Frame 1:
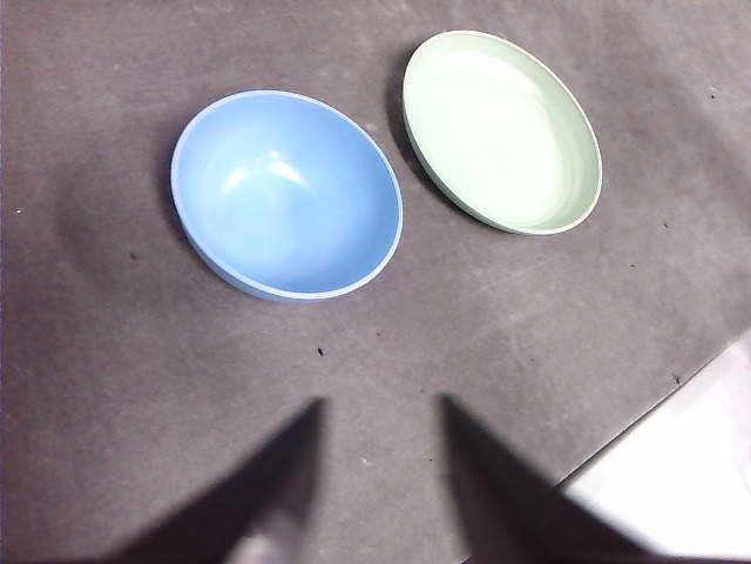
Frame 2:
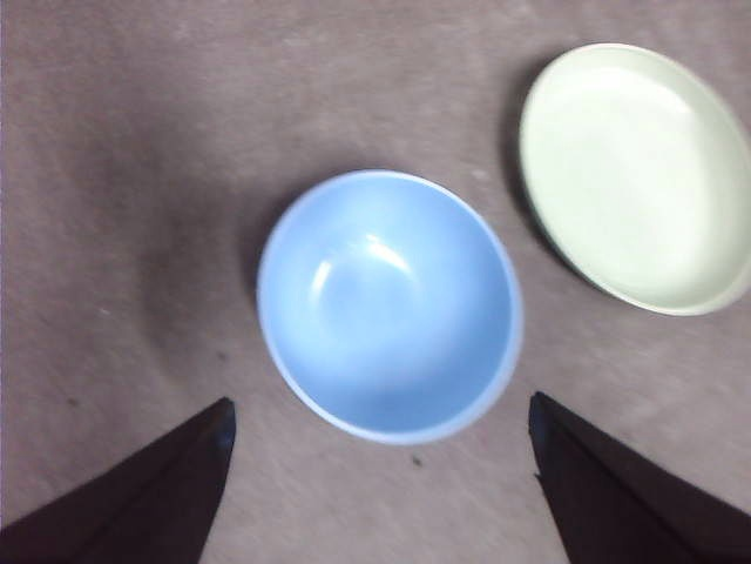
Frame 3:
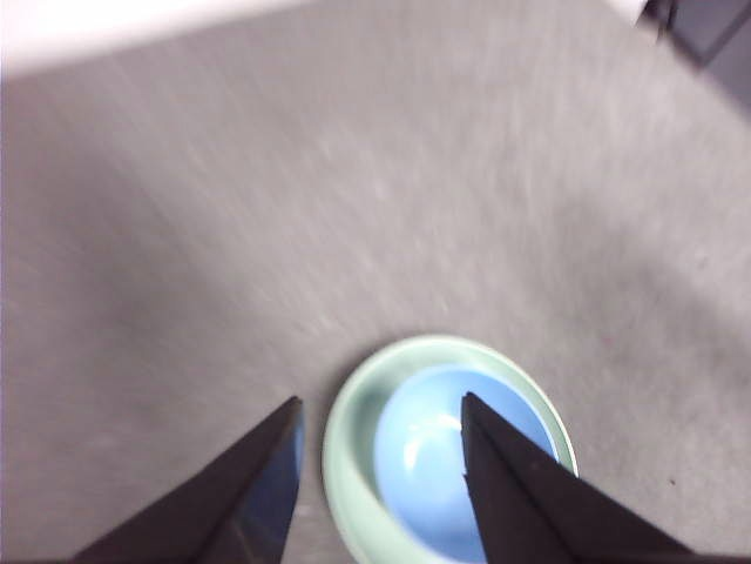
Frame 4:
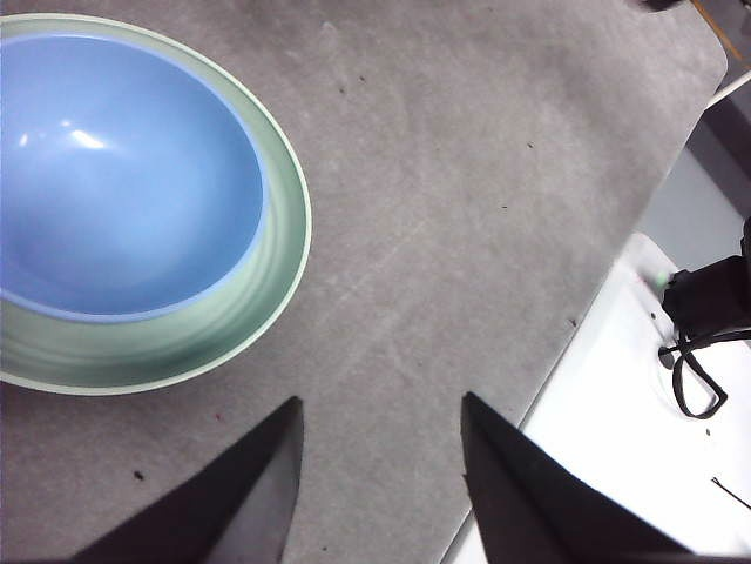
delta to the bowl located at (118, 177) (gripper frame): 5 in to the left; 1 in up; 7 in forward
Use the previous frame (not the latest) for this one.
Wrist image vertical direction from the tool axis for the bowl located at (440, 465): down
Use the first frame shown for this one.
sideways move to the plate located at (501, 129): 4 in to the right
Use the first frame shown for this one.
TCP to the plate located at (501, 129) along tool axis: 16 in
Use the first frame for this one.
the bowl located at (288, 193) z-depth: 14 in
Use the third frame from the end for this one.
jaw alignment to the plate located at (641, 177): 7 in to the right; 0 in up
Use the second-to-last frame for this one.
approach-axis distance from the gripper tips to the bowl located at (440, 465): 9 in
